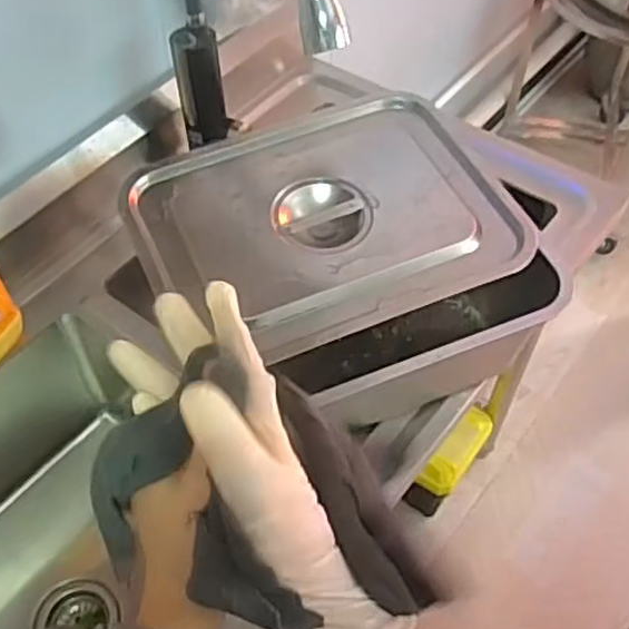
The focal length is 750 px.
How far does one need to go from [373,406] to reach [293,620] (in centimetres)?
52.5

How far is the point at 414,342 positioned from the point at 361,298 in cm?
17.9

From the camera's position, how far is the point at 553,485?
168.5 centimetres

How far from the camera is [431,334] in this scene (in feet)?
2.96

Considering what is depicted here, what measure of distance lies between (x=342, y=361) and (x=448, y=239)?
0.18m

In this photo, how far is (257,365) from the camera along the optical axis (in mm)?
348

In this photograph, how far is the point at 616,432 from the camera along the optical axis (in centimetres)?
178.5

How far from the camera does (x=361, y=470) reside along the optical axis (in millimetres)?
373

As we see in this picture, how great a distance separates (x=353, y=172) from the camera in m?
0.85

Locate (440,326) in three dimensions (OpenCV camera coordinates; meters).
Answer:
(0.147, 0.016, 0.910)

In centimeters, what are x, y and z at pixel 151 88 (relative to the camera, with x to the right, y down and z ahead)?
(-22.2, -30.4, 101.7)

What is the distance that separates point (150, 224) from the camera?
792 millimetres

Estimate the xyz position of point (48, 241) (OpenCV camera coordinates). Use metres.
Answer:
(-0.384, -0.104, 1.059)

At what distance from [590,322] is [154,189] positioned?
4.708 feet

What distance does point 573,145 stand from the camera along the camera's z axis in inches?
88.71

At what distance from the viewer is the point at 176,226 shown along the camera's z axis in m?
0.80

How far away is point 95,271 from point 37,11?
0.32 metres
